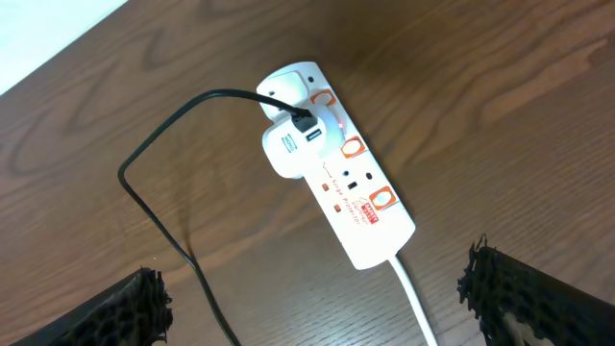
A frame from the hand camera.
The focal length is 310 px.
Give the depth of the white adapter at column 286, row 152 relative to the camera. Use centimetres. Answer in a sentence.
Seen from the camera, the white adapter at column 286, row 152 lies at a depth of 27.1 centimetres.

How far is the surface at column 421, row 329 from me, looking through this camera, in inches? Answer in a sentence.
The z-distance from the camera to the surface at column 421, row 329 is 11.3 inches.

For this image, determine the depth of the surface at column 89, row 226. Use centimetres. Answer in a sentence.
The surface at column 89, row 226 sits 37.4 centimetres from the camera.

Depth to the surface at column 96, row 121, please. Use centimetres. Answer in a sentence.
The distance from the camera to the surface at column 96, row 121 is 38.6 centimetres.

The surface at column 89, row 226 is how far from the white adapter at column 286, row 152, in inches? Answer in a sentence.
The white adapter at column 286, row 152 and the surface at column 89, row 226 sit about 11.0 inches from each other.

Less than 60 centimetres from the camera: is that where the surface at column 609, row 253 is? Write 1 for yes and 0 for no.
1

